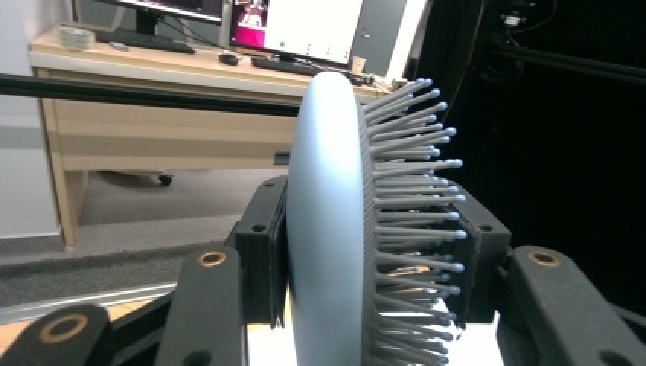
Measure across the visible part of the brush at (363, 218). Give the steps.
Physical span ≈ 4.5 cm
Edges: (287, 218), (457, 218)
Span in the image = 457 − 287 = 170 px
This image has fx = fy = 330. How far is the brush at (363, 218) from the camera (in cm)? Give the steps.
Distance from the camera = focal length × physical span ÷ span in the image = 330 × 4.5 ÷ 170 = 8.7 cm
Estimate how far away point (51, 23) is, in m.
1.158
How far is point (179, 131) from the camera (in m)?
1.267
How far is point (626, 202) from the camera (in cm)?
95.3
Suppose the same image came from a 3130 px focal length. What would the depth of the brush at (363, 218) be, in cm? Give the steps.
Distance from the camera = focal length × physical span ÷ span in the image = 3130 × 4.5 ÷ 170 = 82.9 cm
